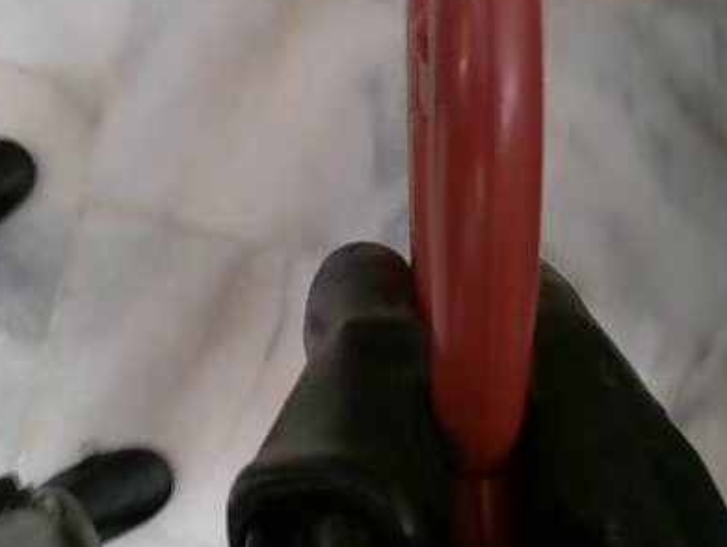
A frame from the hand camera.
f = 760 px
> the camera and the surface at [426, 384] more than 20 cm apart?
No
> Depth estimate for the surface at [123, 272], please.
66.1 cm
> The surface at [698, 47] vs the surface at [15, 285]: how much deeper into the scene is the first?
19.0 cm
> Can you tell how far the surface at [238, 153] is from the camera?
69.3 cm
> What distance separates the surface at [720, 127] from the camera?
82.8 cm
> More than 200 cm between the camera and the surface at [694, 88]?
No
